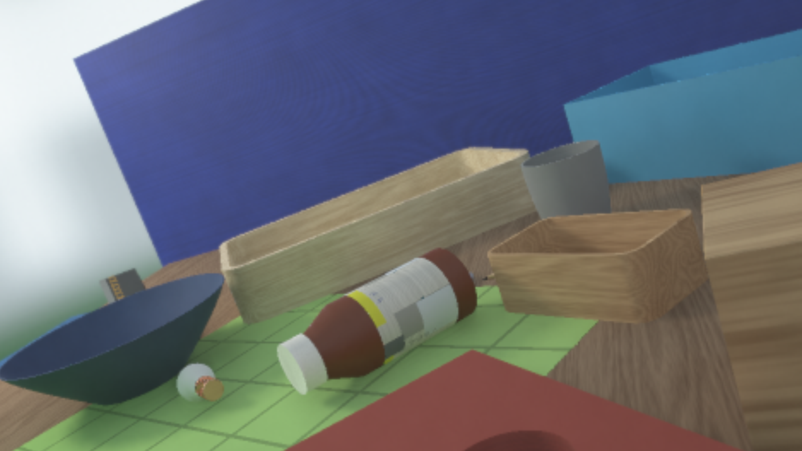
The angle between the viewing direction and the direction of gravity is 78 deg.
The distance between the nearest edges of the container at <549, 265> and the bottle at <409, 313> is 1.3 cm.
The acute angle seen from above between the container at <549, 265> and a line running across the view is 50 deg.
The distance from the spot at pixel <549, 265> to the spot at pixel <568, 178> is 13.3 cm.
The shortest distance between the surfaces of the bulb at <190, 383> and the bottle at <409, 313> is 5.5 cm.
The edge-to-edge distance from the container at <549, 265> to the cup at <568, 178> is 5.8 cm.
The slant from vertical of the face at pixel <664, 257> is 0 deg.
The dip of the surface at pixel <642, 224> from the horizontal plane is 90 deg.
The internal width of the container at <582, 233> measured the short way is 5.5 cm.
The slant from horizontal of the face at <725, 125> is 90 deg.
